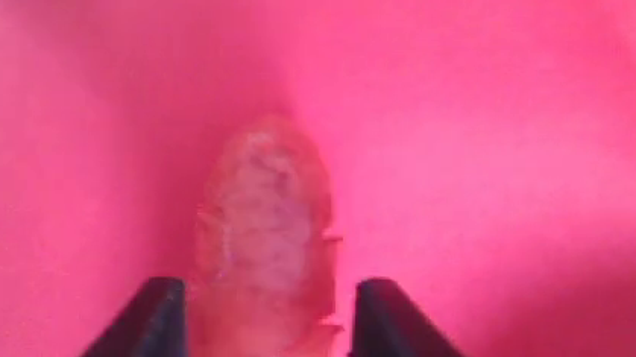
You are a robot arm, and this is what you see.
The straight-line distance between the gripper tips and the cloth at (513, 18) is 79 mm.
